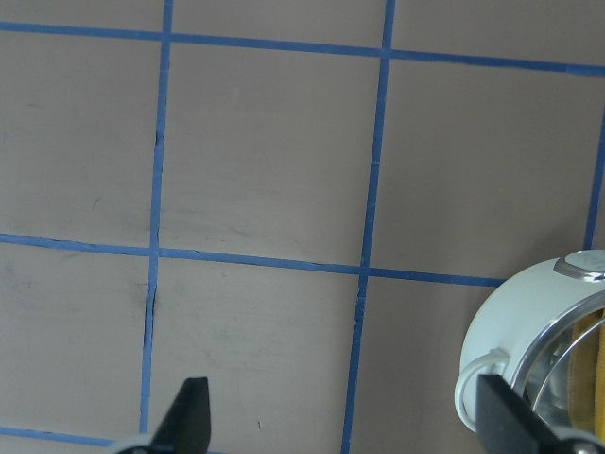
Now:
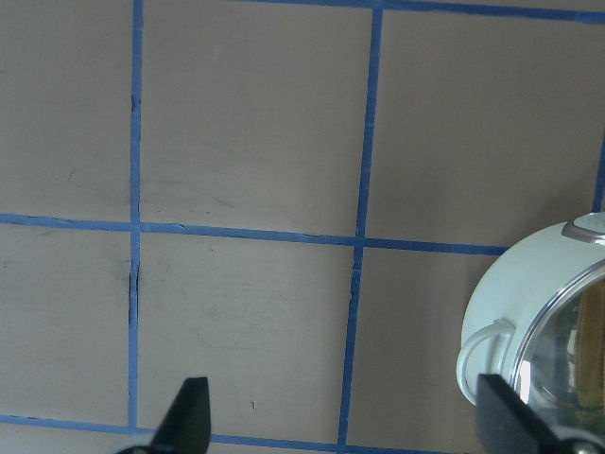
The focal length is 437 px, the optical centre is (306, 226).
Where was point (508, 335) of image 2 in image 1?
[502, 364]
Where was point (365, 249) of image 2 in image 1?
[369, 278]
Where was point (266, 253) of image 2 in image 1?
[276, 280]
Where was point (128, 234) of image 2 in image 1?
[146, 258]
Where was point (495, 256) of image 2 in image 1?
[493, 288]
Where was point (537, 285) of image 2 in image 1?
[530, 317]
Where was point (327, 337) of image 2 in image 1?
[332, 361]
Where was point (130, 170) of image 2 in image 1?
[152, 199]
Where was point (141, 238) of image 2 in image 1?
[159, 263]
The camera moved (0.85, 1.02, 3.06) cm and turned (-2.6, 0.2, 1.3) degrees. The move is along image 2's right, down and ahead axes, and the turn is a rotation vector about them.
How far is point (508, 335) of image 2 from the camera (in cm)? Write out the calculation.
Match in image 1: (502, 364)
Lens distortion: small
Corrected for the turn = (502, 364) rotated by (2.6, -0.2, -1.3) degrees = (500, 338)
Parallax in x = 500 - 508 = -8 px, too small to triangulate
Depth ≈ 34.4 cm
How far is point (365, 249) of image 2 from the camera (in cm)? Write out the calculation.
Match in image 1: (369, 278)
Lens distortion: small
Corrected for the turn = (369, 278) rotated by (2.6, -0.2, -1.3) degrees = (368, 257)
Parallax in y = 257 - 249 = 8 px, too small to triangulate
Depth ≈ 46.2 cm
